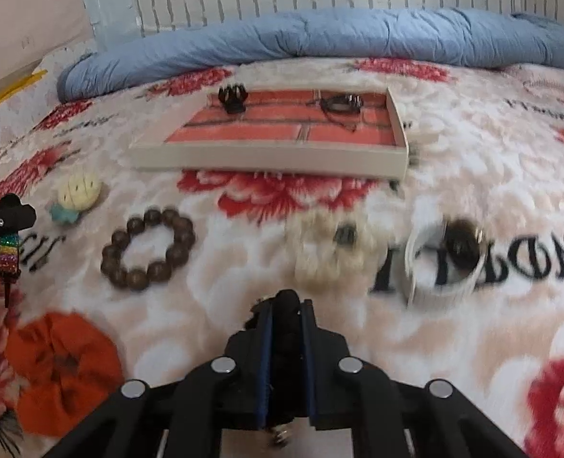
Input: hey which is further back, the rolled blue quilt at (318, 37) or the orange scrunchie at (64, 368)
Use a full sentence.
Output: Of the pair the rolled blue quilt at (318, 37) and the orange scrunchie at (64, 368), the one farther out is the rolled blue quilt.
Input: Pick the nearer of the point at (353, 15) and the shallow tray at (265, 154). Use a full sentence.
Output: Looking at the point at (353, 15) and the shallow tray at (265, 154), what sits nearer the lens is the shallow tray at (265, 154).
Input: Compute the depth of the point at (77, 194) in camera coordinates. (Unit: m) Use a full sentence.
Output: Seen from the camera, the point at (77, 194) lies at a depth of 0.278 meters.
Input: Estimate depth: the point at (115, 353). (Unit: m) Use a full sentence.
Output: Along the camera's viewing axis, the point at (115, 353) is 0.154 meters out.
